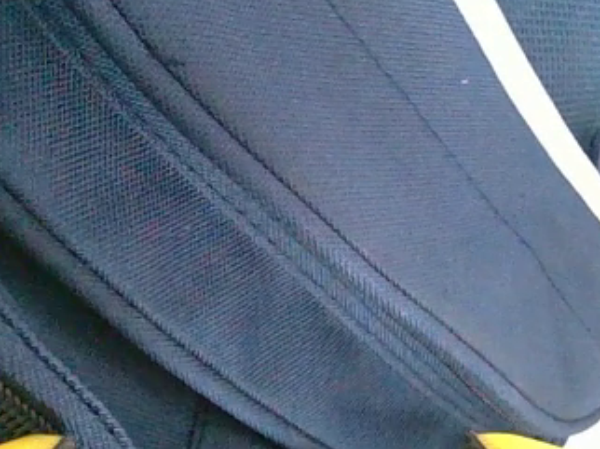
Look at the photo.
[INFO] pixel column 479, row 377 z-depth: 14.9cm.
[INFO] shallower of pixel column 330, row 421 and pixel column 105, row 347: Pixel column 105, row 347.
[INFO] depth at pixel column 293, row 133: 10.9cm.
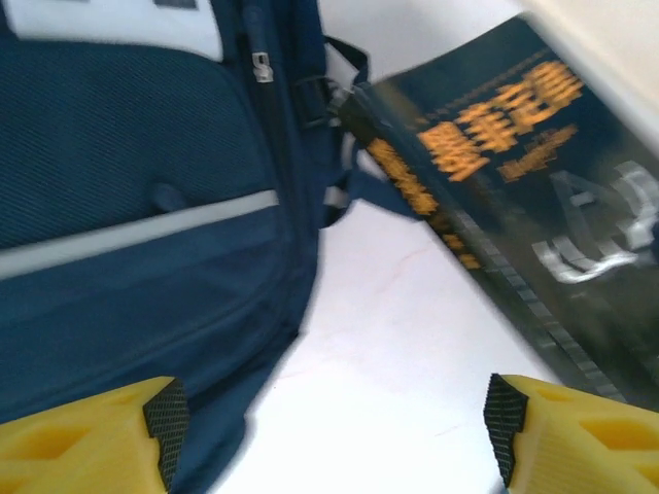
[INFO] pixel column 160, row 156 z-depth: 20.8cm.
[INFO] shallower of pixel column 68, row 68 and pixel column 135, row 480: Pixel column 135, row 480.
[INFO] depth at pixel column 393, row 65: 36.9cm.
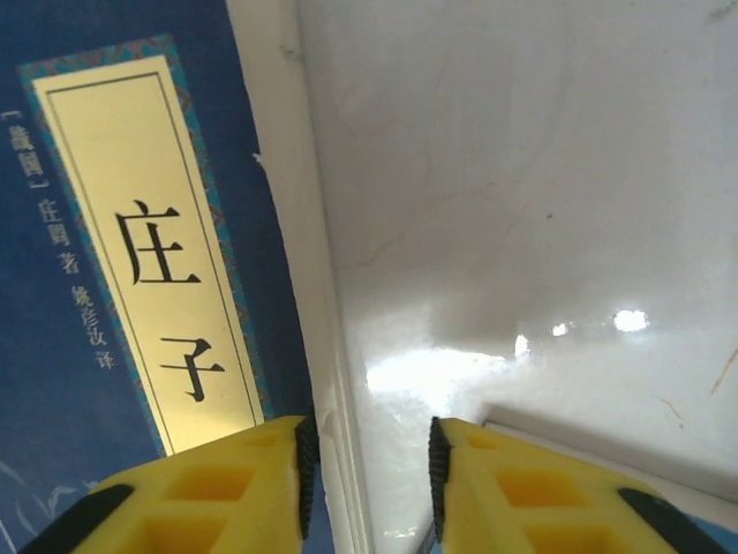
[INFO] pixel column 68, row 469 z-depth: 13.2cm.
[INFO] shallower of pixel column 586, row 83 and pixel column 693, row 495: Pixel column 586, row 83.
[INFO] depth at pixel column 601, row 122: 8.8cm.
